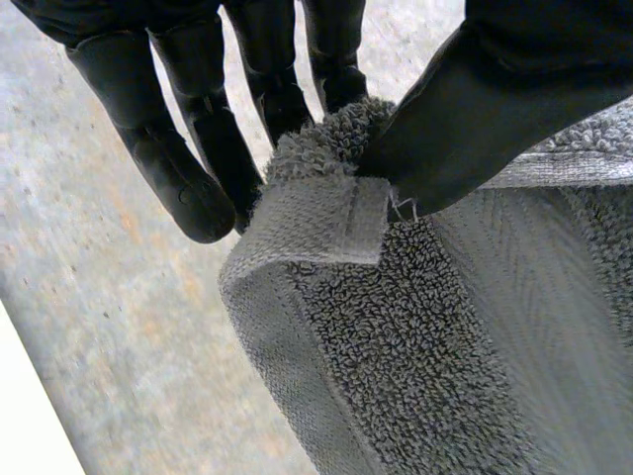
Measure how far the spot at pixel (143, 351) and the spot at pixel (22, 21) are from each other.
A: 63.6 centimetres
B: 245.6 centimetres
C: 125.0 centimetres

A

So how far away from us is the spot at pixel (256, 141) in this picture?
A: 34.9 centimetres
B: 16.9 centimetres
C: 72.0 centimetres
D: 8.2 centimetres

C

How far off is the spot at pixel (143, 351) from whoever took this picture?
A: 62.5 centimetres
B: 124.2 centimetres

A

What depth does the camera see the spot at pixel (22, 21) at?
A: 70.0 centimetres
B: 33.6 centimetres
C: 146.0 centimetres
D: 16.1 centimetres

A

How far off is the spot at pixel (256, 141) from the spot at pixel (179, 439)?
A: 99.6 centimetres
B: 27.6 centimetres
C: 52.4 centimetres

C

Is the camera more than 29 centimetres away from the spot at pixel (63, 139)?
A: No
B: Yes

B

